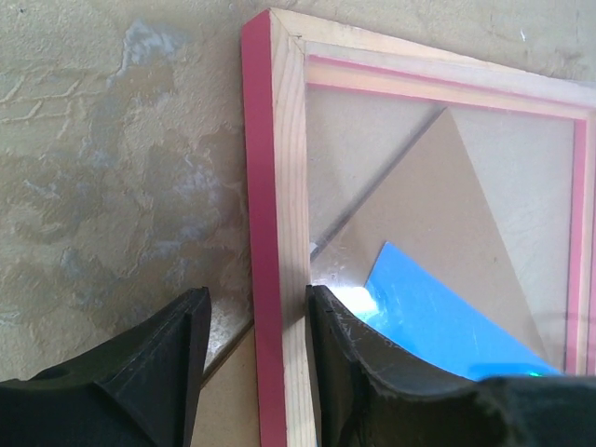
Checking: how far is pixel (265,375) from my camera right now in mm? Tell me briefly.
Pixel (265,375) sits 163 mm from the camera.
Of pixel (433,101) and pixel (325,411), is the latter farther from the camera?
no
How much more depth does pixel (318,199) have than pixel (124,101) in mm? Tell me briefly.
Taking pixel (124,101) as the reference, pixel (318,199) is farther away by 51 mm.
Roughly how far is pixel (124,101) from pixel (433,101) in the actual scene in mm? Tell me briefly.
The straight-line distance between pixel (124,101) and pixel (433,101) is 166 mm.
